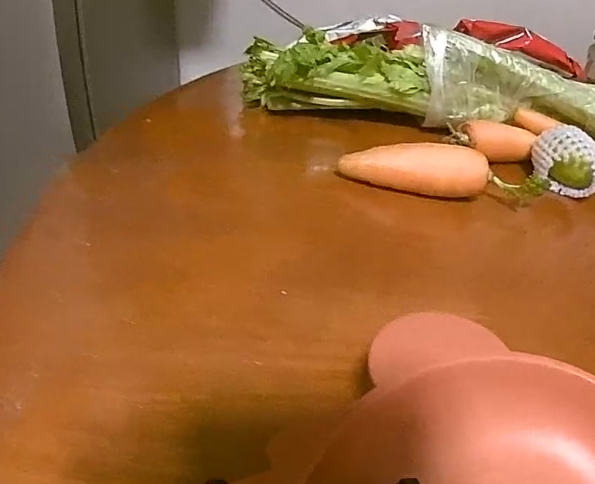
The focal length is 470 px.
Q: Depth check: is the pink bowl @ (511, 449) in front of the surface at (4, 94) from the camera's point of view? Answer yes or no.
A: yes
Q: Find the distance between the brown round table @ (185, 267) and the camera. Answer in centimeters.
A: The depth is 21.0 centimeters.
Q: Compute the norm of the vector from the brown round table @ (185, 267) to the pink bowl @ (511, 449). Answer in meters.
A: About 0.156 meters apart.
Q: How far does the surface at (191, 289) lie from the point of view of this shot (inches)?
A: It's 7.8 inches away.
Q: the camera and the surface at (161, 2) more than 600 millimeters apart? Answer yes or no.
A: yes
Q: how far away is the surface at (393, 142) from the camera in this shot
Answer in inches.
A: Around 13.6 inches.
